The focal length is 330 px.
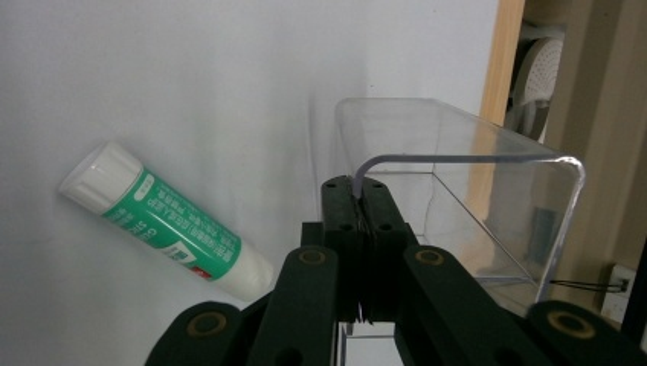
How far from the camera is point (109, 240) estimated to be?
0.14 metres

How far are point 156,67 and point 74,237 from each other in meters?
0.08

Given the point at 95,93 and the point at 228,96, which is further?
the point at 228,96

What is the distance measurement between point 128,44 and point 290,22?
7.9cm

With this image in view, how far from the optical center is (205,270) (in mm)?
148

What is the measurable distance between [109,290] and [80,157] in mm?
60

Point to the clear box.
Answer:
(489, 206)

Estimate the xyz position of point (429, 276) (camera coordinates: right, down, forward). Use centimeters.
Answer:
(2.1, 1.9, 6.5)

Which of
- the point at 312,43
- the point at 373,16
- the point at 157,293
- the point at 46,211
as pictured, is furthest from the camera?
the point at 373,16

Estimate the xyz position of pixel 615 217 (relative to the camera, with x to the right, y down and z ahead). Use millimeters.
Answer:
(918, 109, 1032)

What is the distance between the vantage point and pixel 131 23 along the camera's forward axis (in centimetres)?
13.1

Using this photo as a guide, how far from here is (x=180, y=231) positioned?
13.5 centimetres

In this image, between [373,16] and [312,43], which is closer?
[312,43]

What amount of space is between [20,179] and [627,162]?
1369 mm

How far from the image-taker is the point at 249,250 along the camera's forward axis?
16.3cm

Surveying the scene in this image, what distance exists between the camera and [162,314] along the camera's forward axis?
0.16 meters

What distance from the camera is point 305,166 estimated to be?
19.9 centimetres

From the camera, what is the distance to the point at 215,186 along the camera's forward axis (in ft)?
0.55
